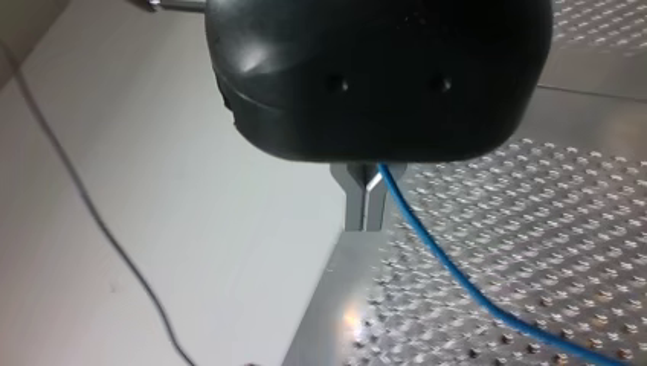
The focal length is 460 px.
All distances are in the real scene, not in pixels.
Judging from the image, how far is point 109,141 from point 83,252?
The distance is about 0.168 m.
Tell me how far it is between point 205,299 and point 234,349.
I get 0.066 m.
How far away does point 174,160 sit from the point where this was shot?
It's 0.595 m away.
Please determine how far apart point 365,311 and point 586,63 are.
roughly 0.338 m
